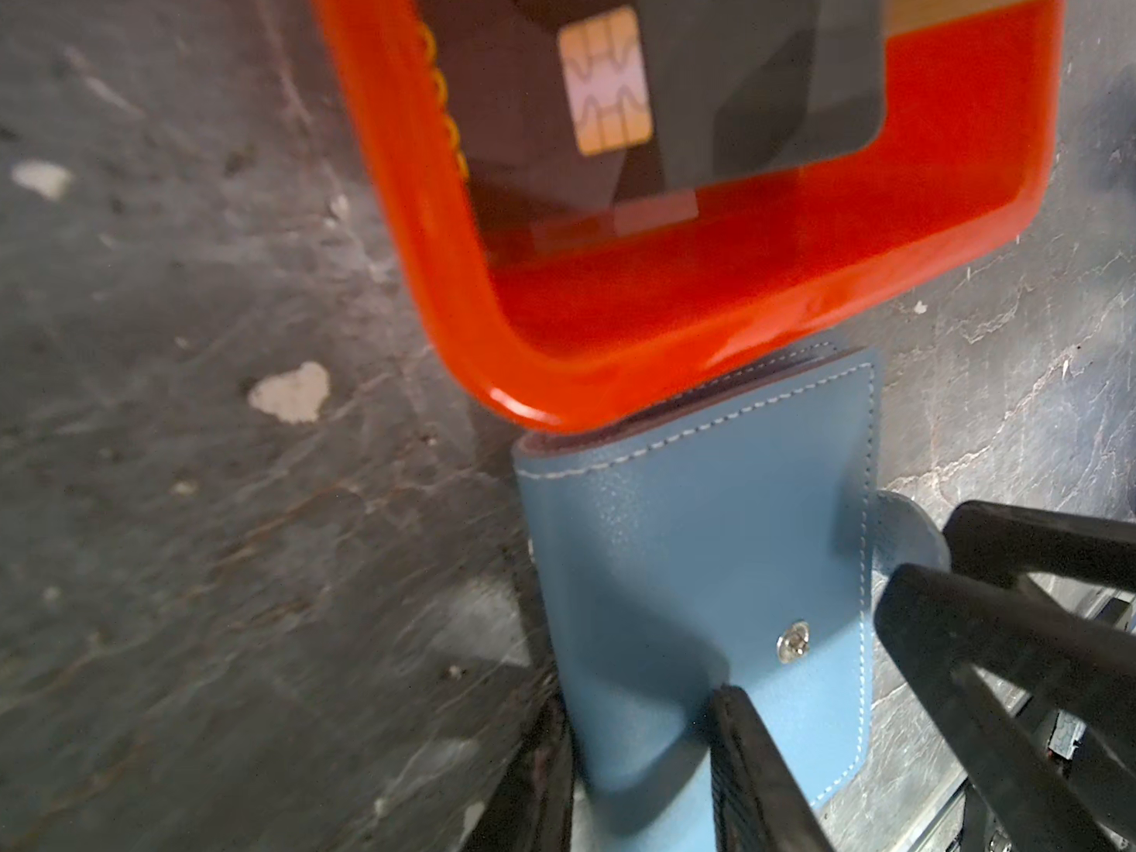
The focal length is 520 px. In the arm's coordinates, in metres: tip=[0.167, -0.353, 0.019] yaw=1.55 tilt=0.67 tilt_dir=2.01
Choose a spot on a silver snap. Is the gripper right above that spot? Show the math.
Silver snap: pixel (793, 644)
Going straight down, the gripper lands at: (641, 731)
Gap right in the picture ~ 0.033 m
Gap up in the picture ~ 0.009 m
Picture right, in the arm's axes = (cos(yaw), sin(yaw)) = (cos(1.55), sin(1.55)) = (0.021, 1.000)
Picture up, in the arm's axes = (-sin(yaw), cos(yaw)) = (-1.000, 0.021)
Move = gap right * picture right + gap up * picture up = 0.033 * (0.021, 1.000) + 0.009 * (-1.000, 0.021) = (-0.008, 0.033) m
New position = tip + move = (0.167, -0.353) + (-0.008, 0.033) = (0.159, -0.320) m
Distance to move = sqrt((-0.008)**2 + 0.033**2) = 0.034 m
Lined up (within 0.02 m)? 0.034 >= 0.02, so no
